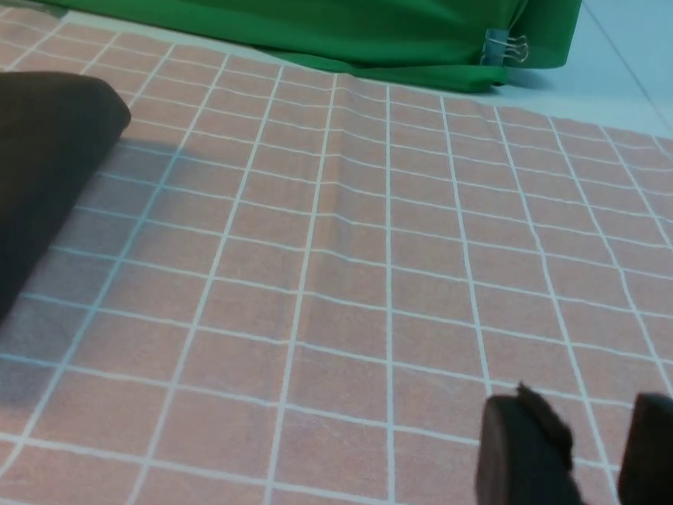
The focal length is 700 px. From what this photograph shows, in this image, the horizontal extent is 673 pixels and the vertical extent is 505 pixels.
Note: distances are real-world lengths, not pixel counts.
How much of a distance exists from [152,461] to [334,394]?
0.285ft

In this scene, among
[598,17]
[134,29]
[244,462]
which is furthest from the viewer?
[598,17]

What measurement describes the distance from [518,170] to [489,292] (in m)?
0.177

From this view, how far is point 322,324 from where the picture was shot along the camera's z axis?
1.168 feet

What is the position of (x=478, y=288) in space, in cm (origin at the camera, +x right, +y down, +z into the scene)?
(8.3, 2.1, 41.0)

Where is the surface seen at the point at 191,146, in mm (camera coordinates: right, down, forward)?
(-99, -73, 481)

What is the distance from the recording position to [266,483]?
27.3cm

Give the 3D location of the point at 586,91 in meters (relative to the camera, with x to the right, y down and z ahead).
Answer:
(0.259, -0.166, 0.739)

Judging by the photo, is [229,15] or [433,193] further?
[229,15]

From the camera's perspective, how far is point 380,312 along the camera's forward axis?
373 millimetres

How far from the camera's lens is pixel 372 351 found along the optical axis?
1.137 ft

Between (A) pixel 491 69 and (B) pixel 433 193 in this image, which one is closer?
(B) pixel 433 193

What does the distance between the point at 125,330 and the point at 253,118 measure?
0.254m

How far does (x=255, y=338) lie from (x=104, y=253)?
9.7 cm

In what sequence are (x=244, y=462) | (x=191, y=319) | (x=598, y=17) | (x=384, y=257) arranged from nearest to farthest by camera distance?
(x=244, y=462), (x=191, y=319), (x=384, y=257), (x=598, y=17)

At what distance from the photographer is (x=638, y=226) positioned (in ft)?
1.690

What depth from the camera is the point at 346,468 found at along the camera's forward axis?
0.286 m

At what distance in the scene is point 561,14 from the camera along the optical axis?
664 millimetres

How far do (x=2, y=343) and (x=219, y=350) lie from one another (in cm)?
9.3

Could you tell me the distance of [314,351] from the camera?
338 millimetres

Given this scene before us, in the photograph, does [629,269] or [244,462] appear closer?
[244,462]

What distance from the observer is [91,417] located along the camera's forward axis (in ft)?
0.922

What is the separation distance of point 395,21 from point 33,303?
1.436 ft
